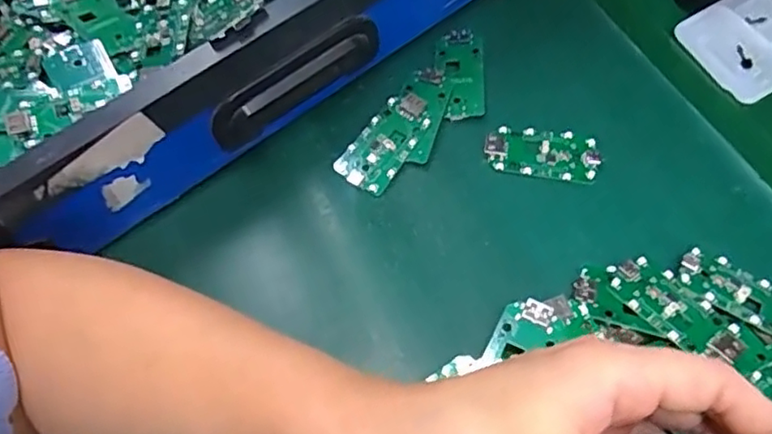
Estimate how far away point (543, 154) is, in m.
0.348
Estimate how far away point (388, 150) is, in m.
0.348
